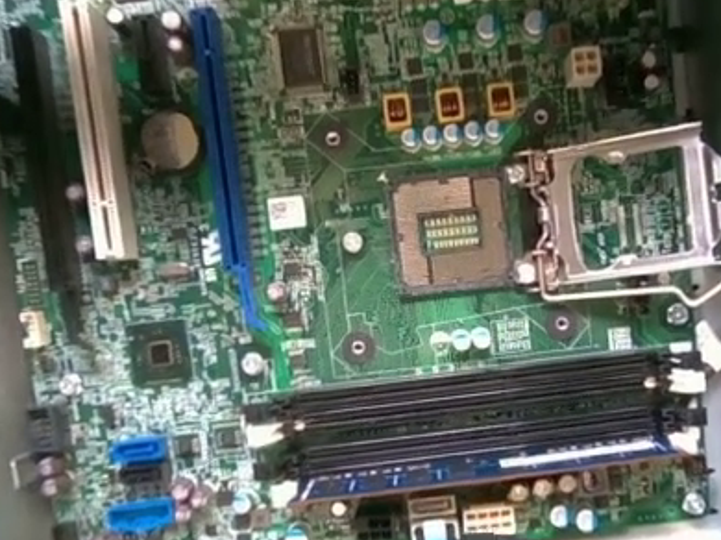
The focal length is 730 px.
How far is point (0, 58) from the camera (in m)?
0.251
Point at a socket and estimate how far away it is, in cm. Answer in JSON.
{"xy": [450, 237], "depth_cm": 26.2}
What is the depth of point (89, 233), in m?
0.251
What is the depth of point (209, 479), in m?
0.268
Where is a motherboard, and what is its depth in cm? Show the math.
Location: (352, 276)
Endpoints: (16, 260), (701, 186)
Size in pixels = sqrt((701 - 16)**2 + (260 - 186)**2) = 689 px
Real size ~ 24.1 cm
Distance from the camera = focal length * real size / size in pixels = 730 * 24.1 / 689 = 25.5 cm
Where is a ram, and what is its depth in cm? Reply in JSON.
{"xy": [488, 455], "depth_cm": 26.2}
